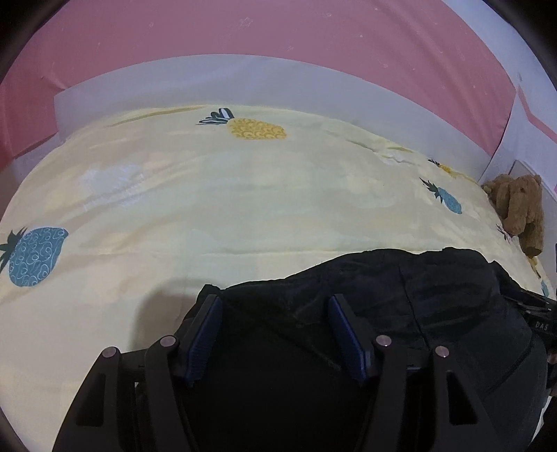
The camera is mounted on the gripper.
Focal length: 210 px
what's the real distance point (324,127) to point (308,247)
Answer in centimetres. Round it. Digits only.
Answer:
37
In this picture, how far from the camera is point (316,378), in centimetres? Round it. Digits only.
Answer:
9
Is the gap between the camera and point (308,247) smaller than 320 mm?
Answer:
Yes
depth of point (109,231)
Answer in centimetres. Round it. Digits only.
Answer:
17
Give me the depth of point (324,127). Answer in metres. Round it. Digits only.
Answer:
0.45
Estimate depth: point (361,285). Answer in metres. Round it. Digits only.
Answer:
0.14
